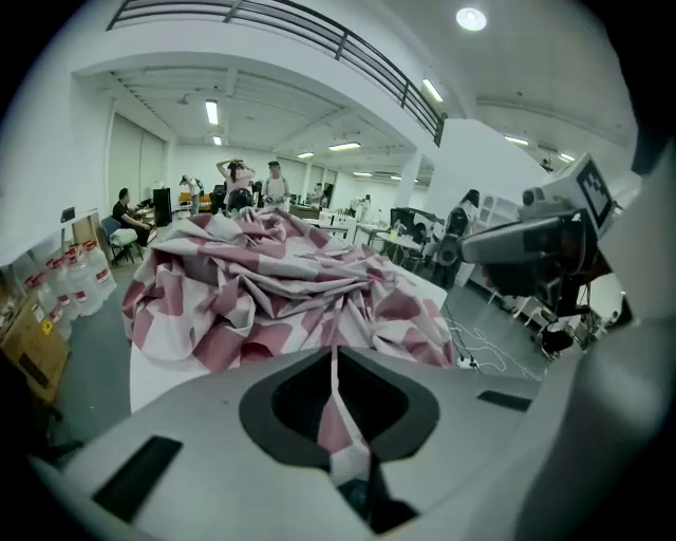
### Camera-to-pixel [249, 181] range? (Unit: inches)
75.1

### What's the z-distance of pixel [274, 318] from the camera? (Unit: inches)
8.7

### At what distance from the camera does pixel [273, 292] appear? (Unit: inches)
9.0

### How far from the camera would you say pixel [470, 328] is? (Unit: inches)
65.4

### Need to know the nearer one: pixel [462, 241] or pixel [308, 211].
pixel [462, 241]

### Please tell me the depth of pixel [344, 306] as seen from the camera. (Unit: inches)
10.8

